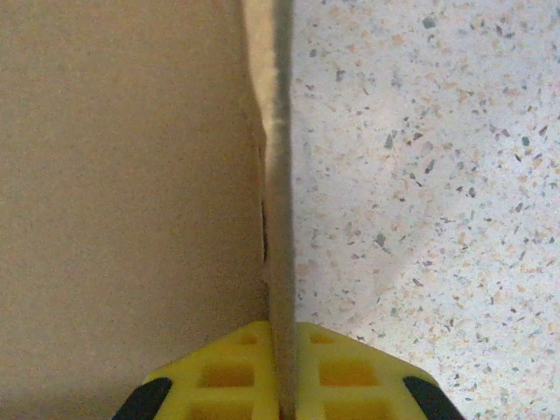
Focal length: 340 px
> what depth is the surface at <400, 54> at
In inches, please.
Roughly 4.0 inches
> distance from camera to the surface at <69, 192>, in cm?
Roughly 9.1 centimetres
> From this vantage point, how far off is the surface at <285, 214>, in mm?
Roughly 64 millimetres
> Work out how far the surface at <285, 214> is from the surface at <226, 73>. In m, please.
Roughly 0.049 metres
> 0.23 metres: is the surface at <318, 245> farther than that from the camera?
No
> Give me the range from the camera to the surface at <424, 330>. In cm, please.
Roughly 11.9 centimetres
